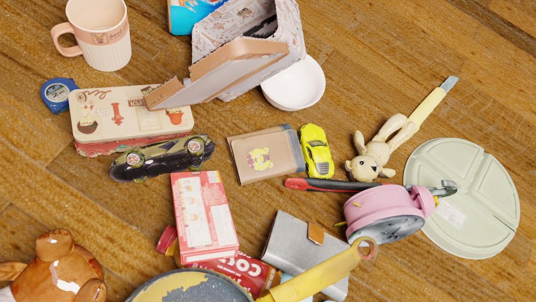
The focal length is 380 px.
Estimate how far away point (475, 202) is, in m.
0.679
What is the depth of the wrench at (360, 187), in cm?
62.2
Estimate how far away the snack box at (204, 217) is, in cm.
54.0
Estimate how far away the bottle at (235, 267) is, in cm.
53.8
